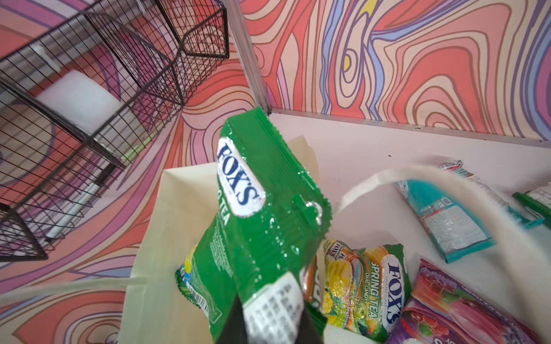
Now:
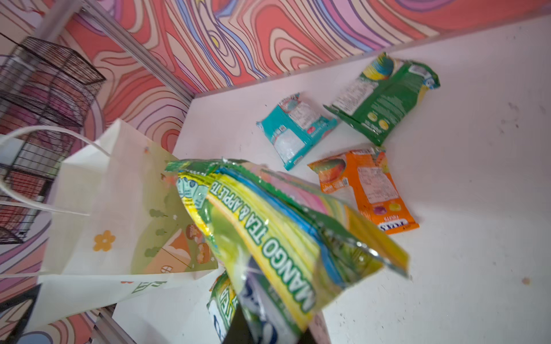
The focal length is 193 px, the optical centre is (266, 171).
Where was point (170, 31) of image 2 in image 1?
[296, 33]
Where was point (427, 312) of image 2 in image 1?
out of view
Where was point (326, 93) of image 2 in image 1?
[494, 172]
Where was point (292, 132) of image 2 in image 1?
[465, 214]
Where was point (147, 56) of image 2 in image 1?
[250, 49]
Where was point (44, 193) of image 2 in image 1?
[102, 182]
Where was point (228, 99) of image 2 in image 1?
[326, 129]
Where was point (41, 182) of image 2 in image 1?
[105, 163]
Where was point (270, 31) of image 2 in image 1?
[431, 76]
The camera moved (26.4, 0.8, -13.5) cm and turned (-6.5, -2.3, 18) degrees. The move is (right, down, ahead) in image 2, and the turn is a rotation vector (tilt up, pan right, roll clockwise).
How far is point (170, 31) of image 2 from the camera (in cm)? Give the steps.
Same point in image 1: (296, 33)
Lens distortion: small, but non-square pixels can throw off triangulation
Depth by eye: about 56.1 cm
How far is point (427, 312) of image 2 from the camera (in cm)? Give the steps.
Same point in image 1: out of view, so can't triangulate
Depth by eye: about 25.6 cm
